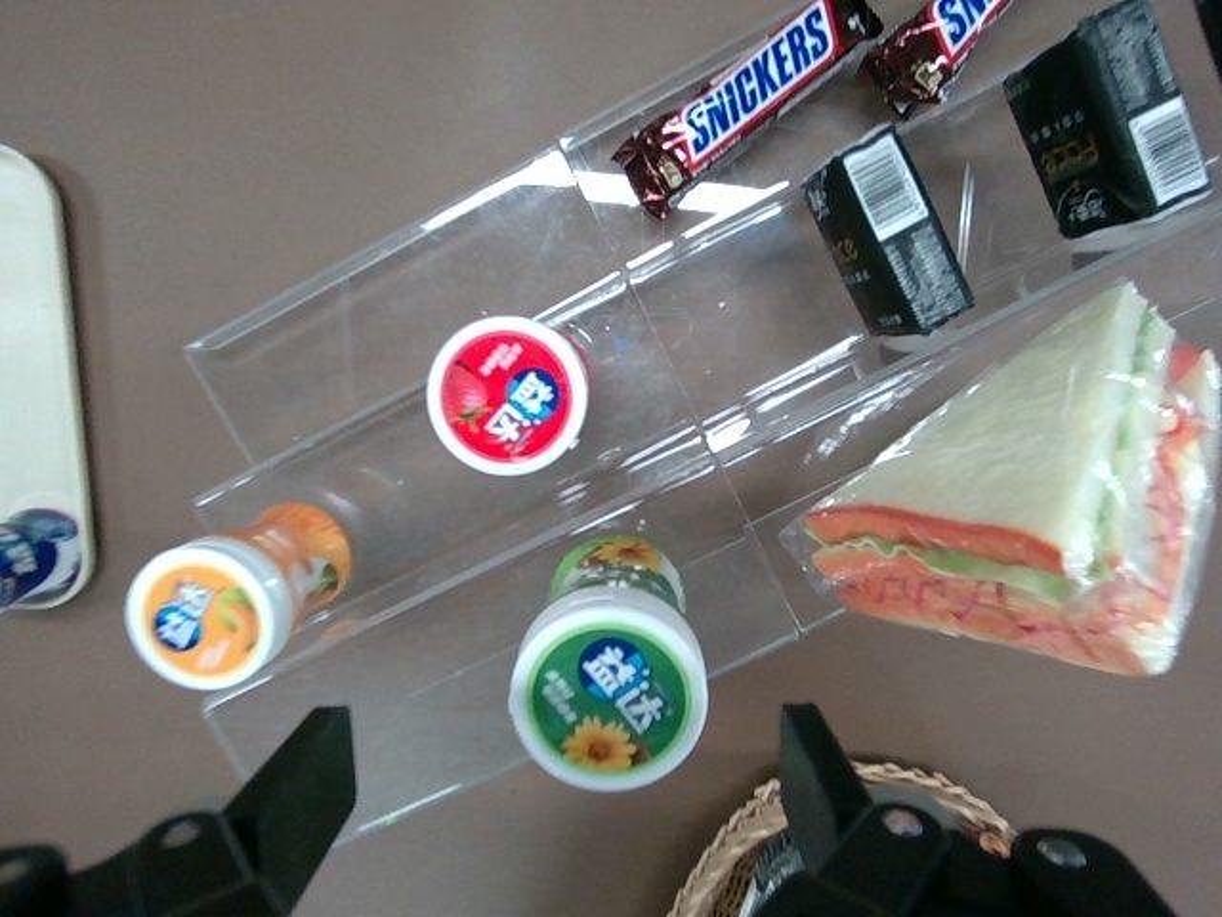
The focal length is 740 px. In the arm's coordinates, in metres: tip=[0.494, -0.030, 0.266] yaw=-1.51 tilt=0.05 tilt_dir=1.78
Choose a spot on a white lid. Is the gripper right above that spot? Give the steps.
White lid: pixel (608, 684)
Spot straight below the gripper: (593, 632)
Error right in the picture: about 0.004 m
Error up in the picture: about -0.014 m
Picture right, in the arm's axes = (cos(yaw), sin(yaw)) = (cos(-1.51), sin(-1.51)) = (0.061, -0.998)
Picture up, in the arm's axes = (-sin(yaw), cos(yaw)) = (0.998, 0.061)
Move = error right * picture right + error up * picture up = 0.004 * (0.061, -0.998) + (-0.014) * (0.998, 0.061) = (-0.014, -0.005) m
Target = tip + move = (0.494, -0.030) + (-0.014, -0.005) = (0.480, -0.035) m
Distance to move = sqrt((-0.014)^2 + (-0.005)^2) = 0.015 m
Lined up (within 0.02 m)? 0.015 < 0.02, so yes
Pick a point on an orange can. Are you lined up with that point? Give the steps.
Orange can: pixel (216, 608)
Spot straight below the gripper: (593, 632)
Error right in the picture: about -0.143 m
Error up in the picture: about -0.012 m (measured in the arm's xy plane; from this camera angle, the point appears above the landing spot)
Picture right, in the arm's axes = (cos(yaw), sin(yaw)) = (cos(-1.51), sin(-1.51)) = (0.061, -0.998)
Picture up, in the arm's axes = (-sin(yaw), cos(yaw)) = (0.998, 0.061)
Move = error right * picture right + error up * picture up = -0.143 * (0.061, -0.998) + (-0.012) * (0.998, 0.061) = (-0.021, 0.142) m
Target = tip + move = (0.494, -0.030) + (-0.021, 0.142) = (0.473, 0.112) m
Distance to move = sqrt((-0.021)^2 + 0.142^2) = 0.144 m
Lined up (within 0.02 m)? 0.144 >= 0.02, so no
